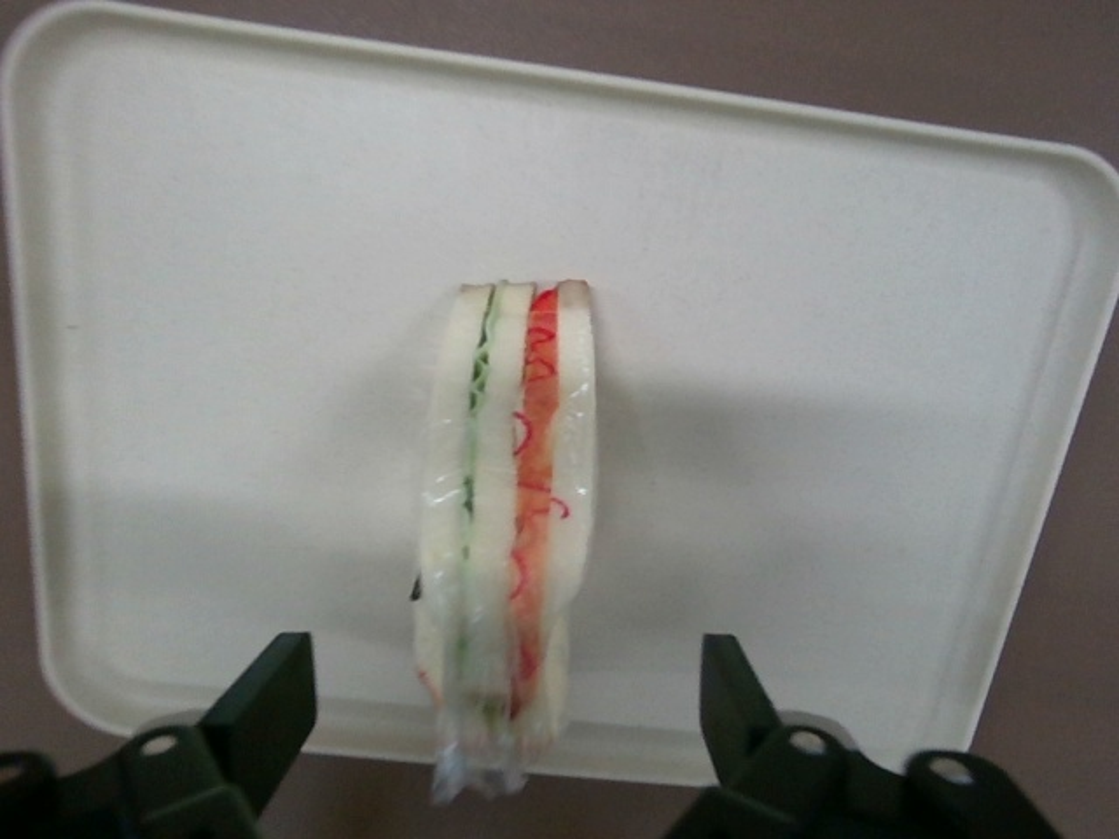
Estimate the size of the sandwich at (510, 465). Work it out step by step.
Physical size ≈ 16.2 cm
Opposite edges: (482, 792), (526, 284)
Size in pixels = sqrt((526 - 482)^2 + (792 - 284)^2) = 510 px
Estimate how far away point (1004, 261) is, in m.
0.24
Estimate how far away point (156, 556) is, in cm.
26.2
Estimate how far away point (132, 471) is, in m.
0.25
